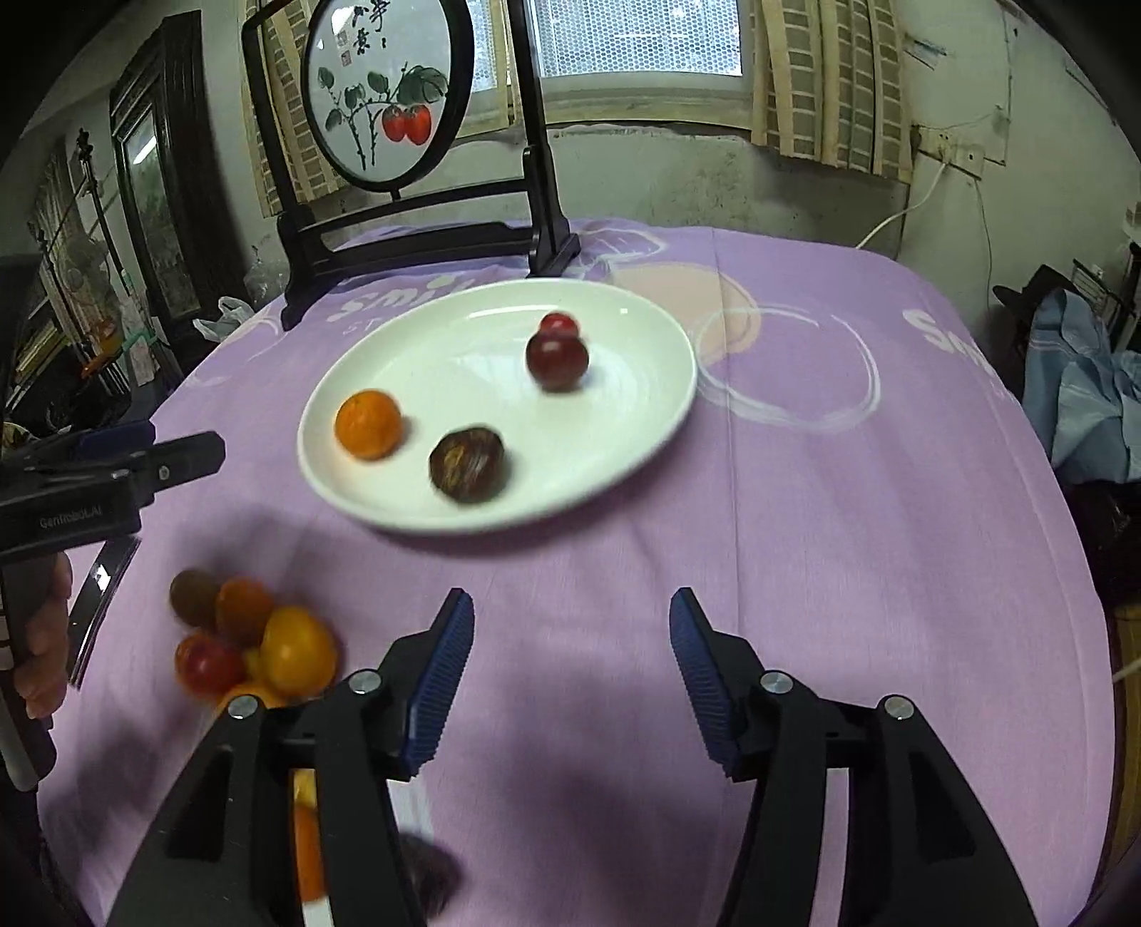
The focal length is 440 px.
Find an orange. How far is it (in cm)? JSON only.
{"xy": [370, 426], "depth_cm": 23.3}
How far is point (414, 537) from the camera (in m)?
0.217
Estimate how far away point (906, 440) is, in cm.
21.5
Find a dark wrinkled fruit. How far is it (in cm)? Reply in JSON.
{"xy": [465, 465], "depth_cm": 20.8}
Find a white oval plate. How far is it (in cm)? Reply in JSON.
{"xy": [449, 359], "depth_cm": 31.9}
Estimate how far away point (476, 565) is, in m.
0.204
